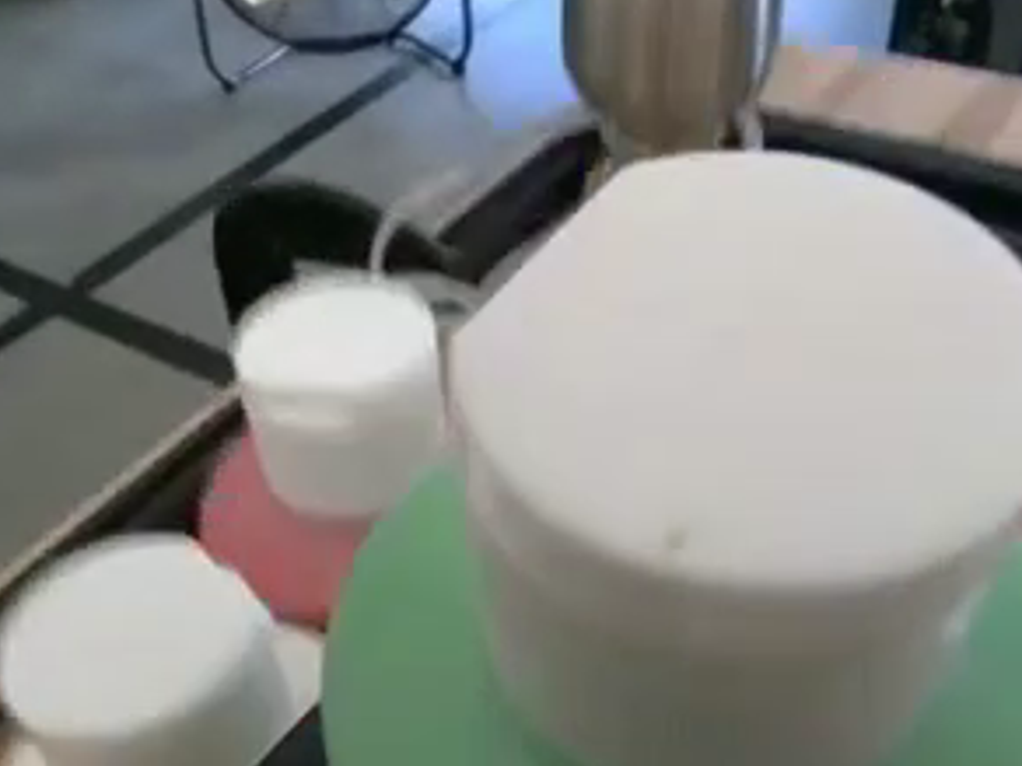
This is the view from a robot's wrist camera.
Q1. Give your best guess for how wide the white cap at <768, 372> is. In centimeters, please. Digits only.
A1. 2.7

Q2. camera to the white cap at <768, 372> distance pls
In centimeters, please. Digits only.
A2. 5.3

